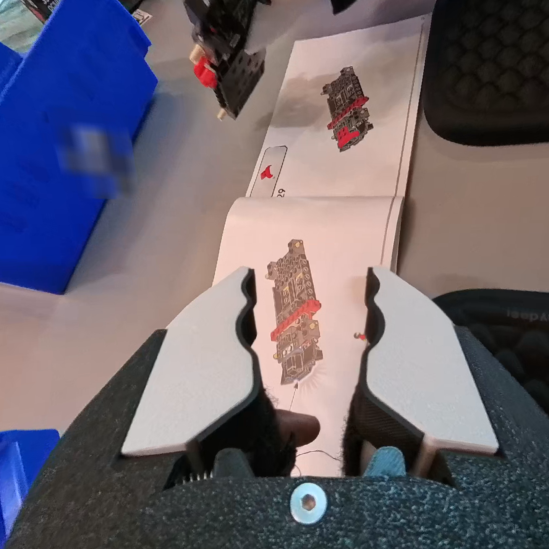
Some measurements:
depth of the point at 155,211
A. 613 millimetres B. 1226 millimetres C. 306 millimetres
C. 306 millimetres
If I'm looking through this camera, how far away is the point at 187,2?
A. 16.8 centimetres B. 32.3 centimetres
A. 16.8 centimetres
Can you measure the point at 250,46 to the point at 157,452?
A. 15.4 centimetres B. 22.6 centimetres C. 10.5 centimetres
B. 22.6 centimetres
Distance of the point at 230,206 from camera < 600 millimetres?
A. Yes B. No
A. Yes
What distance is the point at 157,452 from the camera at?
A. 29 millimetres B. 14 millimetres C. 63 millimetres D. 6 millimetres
C. 63 millimetres
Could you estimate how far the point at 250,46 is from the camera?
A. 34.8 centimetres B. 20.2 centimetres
B. 20.2 centimetres
